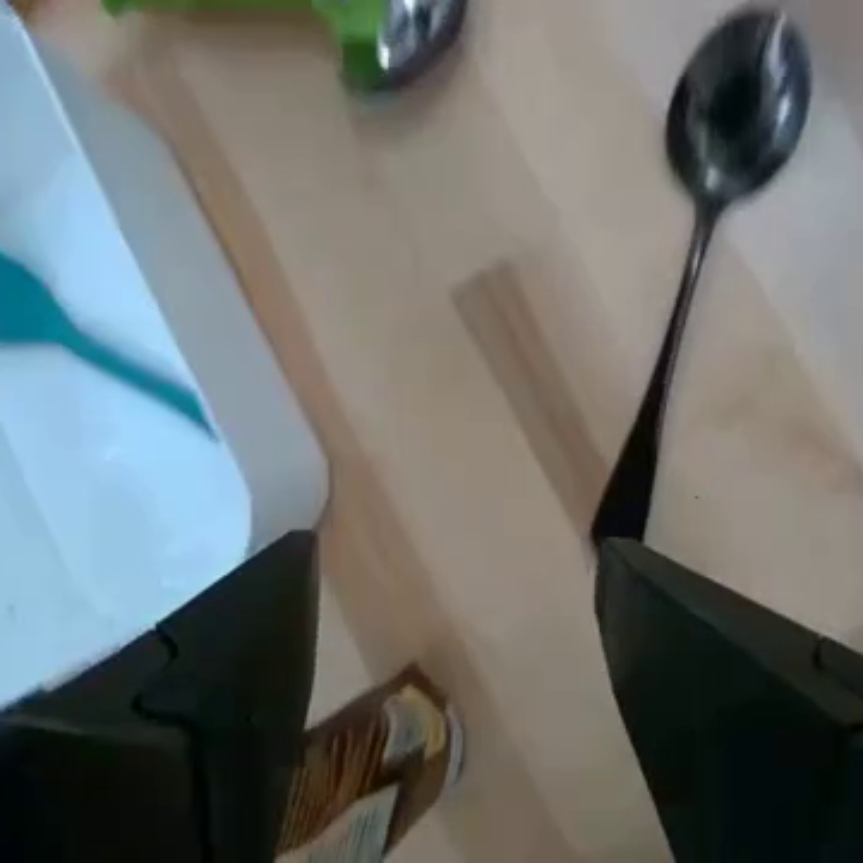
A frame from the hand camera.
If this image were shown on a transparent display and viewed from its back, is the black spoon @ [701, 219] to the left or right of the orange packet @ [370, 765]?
left
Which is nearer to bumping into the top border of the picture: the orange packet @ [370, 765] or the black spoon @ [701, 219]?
the black spoon
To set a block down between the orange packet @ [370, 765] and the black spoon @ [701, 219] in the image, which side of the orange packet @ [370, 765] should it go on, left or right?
right
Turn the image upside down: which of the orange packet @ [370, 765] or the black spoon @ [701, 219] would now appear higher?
the orange packet
